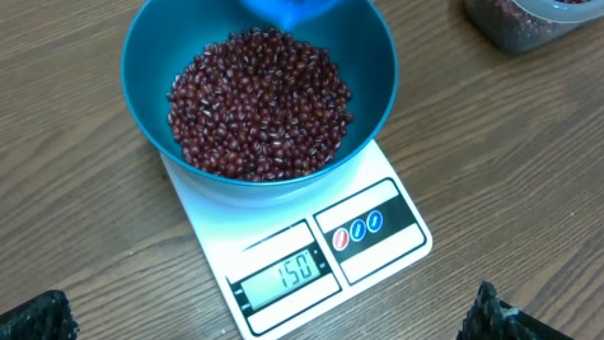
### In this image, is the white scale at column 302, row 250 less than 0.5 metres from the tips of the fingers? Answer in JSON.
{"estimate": true}

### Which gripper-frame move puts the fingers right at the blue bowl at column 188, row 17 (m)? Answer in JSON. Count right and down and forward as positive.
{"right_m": -0.062, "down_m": -0.040, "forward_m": 0.239}

